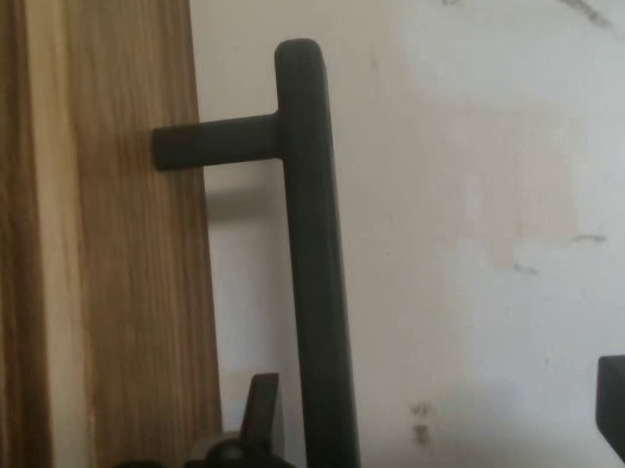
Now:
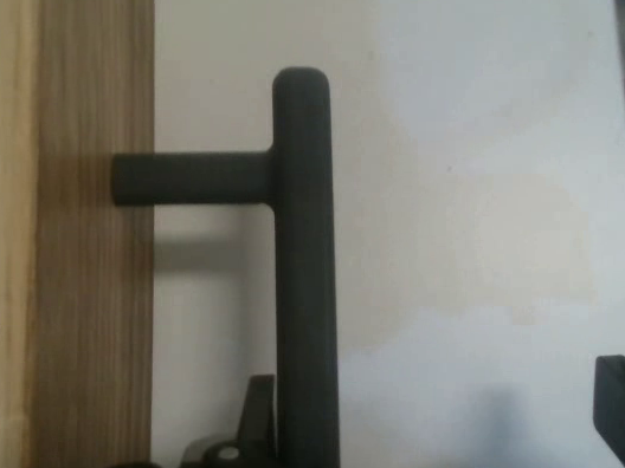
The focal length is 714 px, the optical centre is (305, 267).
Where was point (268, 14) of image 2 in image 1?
out of view
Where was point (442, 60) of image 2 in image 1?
out of view
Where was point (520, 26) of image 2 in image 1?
out of view
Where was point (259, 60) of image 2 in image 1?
out of view
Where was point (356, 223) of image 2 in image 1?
out of view
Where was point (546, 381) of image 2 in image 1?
out of view
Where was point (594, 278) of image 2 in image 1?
out of view
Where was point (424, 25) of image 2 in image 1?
out of view
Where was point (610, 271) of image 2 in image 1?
out of view
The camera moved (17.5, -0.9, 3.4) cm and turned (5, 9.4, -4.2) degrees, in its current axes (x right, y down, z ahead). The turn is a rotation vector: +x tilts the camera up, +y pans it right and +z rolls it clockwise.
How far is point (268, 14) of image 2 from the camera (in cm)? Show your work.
Same point in image 1: out of view, so can't triangulate
Depth by eye ≈ 26.0 cm
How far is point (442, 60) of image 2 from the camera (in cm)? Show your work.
Same point in image 1: out of view, so can't triangulate
Depth by eye ≈ 25.8 cm
